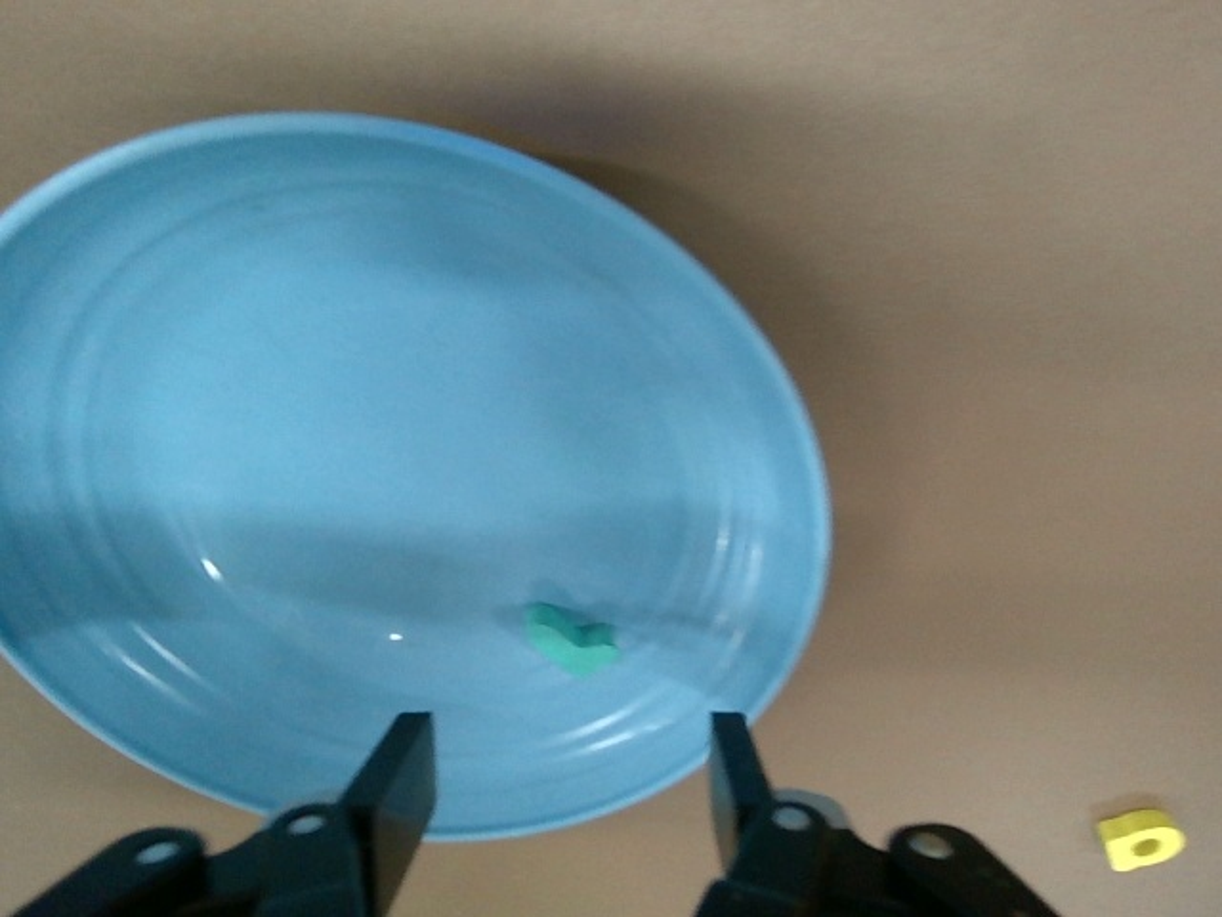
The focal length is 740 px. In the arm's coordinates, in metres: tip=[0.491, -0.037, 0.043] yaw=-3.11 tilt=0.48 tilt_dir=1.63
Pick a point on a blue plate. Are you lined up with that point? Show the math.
Blue plate: pixel (358, 390)
Where the gripper would land: (575, 607)
Gap right in the picture ≈ -0.046 m
Gap up in the picture ≈ 0.065 m
Picture right, in the arm's axes = (cos(yaw), sin(yaw)) = (cos(-3.11), sin(-3.11)) = (-1.000, -0.032)
Picture up, in the arm's axes = (-sin(yaw), cos(yaw)) = (0.032, -1.000)
Move = gap right × picture right + gap up × picture up = -0.046 × (-1.000, -0.032) + 0.065 × (0.032, -1.000) = (0.048, -0.064) m
New position = tip + move = (0.491, -0.037) + (0.048, -0.064) = (0.539, -0.101) m
Distance to move = √(0.048² + (-0.064)²) = 0.080 m
Lined up (within 0.02 m)? 0.080 ≥ 0.02, so no
